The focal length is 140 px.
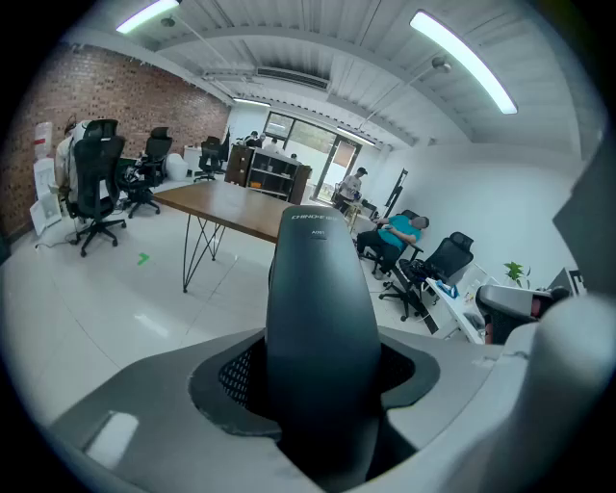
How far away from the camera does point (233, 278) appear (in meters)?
1.064

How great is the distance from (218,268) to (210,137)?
2981 mm

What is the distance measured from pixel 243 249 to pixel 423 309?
89.19 inches

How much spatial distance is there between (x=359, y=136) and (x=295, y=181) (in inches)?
94.86

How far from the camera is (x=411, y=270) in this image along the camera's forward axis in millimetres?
1331

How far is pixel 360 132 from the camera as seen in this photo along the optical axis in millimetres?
3383

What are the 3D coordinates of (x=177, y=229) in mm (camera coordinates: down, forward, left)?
(-197, 1250, 1433)

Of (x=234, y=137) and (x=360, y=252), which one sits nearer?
(x=360, y=252)

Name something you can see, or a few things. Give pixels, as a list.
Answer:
- telephone (321, 327)

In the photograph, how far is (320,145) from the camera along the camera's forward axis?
3.942 metres

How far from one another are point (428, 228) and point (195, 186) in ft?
8.965

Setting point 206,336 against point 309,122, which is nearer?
point 206,336

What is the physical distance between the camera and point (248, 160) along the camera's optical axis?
1.617 meters

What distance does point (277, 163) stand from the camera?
7.037 feet

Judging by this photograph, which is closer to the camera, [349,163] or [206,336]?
[206,336]

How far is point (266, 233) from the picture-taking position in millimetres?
501

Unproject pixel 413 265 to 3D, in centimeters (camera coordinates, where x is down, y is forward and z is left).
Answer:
(19.7, 142.2, -116.5)

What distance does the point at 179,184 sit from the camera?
222.8 cm
